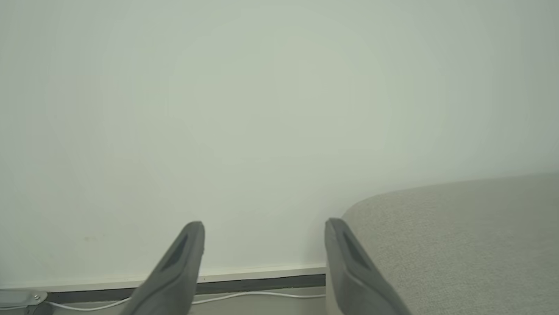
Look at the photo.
- the seat at [511, 263] camera range: 12 in.
- est. distance the seat at [511, 263] to the point at [444, 84]: 15 in.
- which nearer the point at [167, 301] vs the point at [439, 127]: The point at [167, 301].
